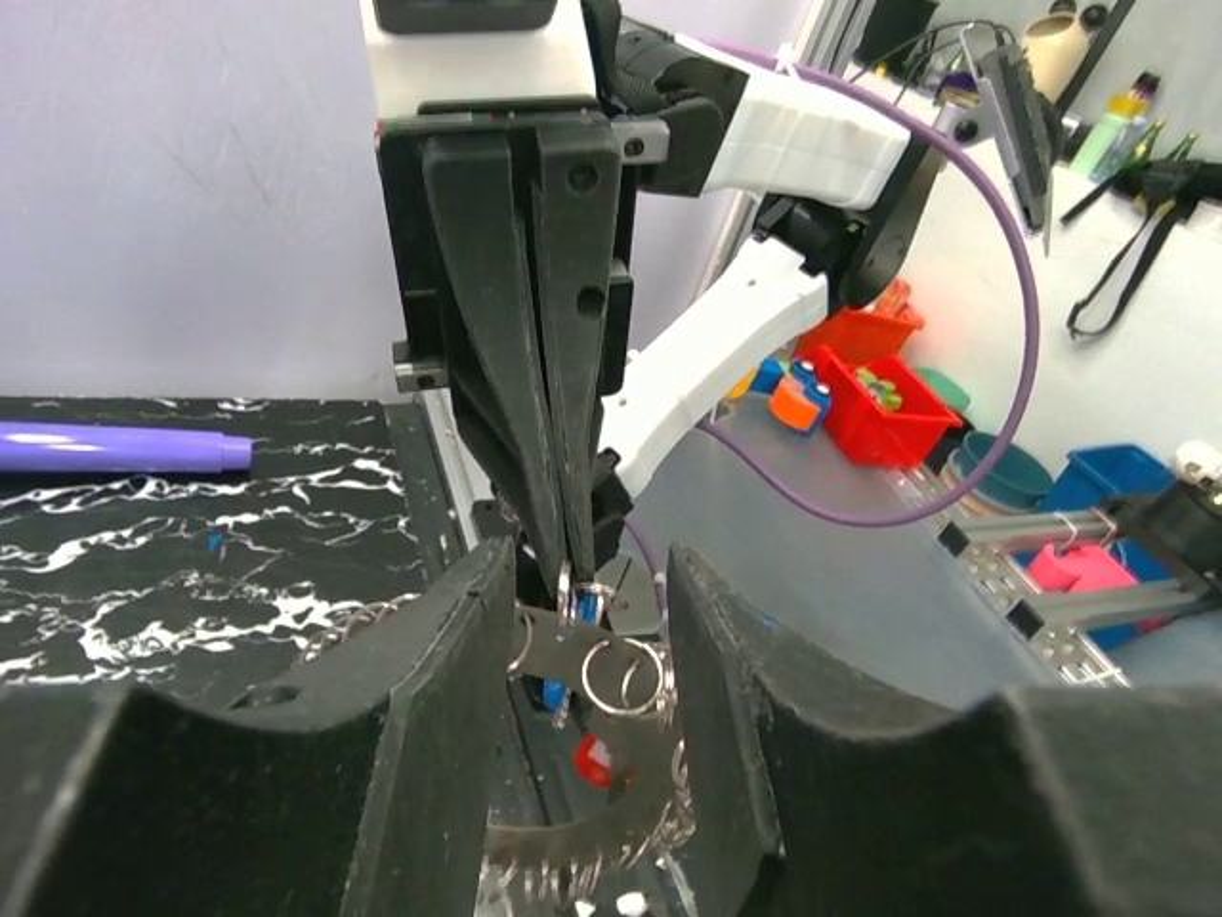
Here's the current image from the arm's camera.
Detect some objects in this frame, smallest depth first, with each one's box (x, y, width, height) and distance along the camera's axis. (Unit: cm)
1. purple marker: [0, 422, 252, 52], 51.4 cm
2. pink object: [1029, 544, 109, 50], 82.6 cm
3. red plastic bin: [810, 348, 152, 120], 84.2 cm
4. orange cup: [769, 376, 52, 56], 85.6 cm
5. blue plastic bin: [1039, 443, 135, 207], 177.4 cm
6. teal bowl: [955, 432, 99, 80], 196.1 cm
7. black strap: [1067, 203, 126, 137], 196.5 cm
8. clear bottle: [1090, 117, 59, 66], 211.0 cm
9. clear bottle: [1071, 94, 77, 84], 213.7 cm

